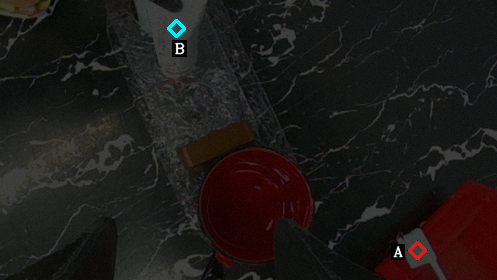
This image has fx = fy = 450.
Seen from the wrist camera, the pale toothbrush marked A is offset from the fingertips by 180 mm right.
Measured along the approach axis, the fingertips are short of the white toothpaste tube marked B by 178 mm.
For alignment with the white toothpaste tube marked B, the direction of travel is left.
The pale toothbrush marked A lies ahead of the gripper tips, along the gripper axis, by 107 mm.
